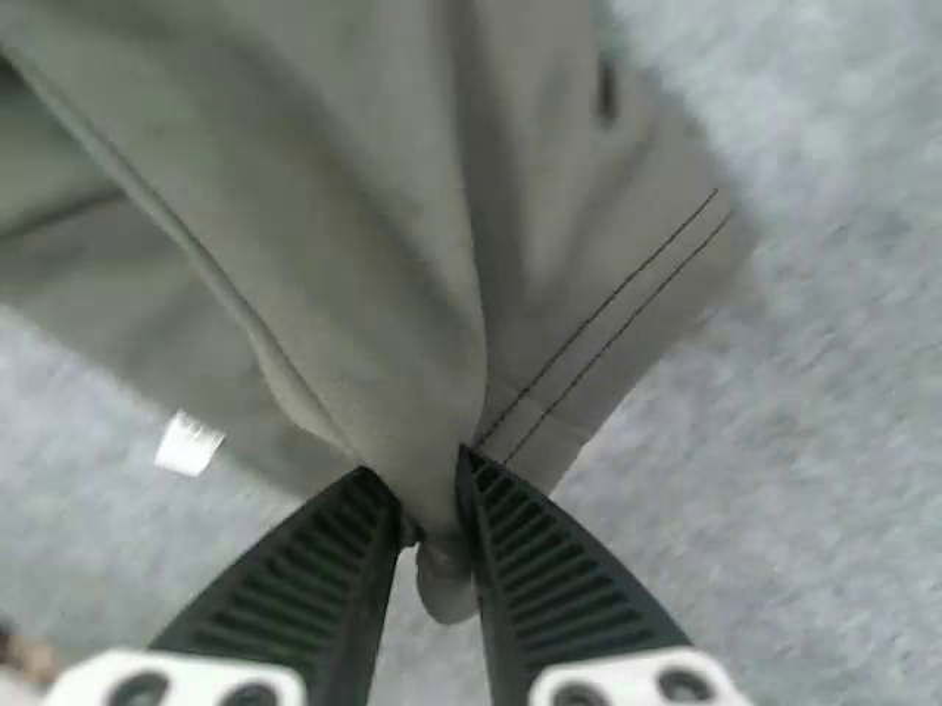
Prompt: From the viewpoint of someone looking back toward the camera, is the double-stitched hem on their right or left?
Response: left

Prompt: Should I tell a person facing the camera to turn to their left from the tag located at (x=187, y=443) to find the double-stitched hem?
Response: yes

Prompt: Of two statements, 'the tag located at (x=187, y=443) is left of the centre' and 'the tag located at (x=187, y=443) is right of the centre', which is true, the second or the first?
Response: the first

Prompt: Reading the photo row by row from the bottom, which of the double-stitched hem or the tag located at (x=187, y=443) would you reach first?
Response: the tag

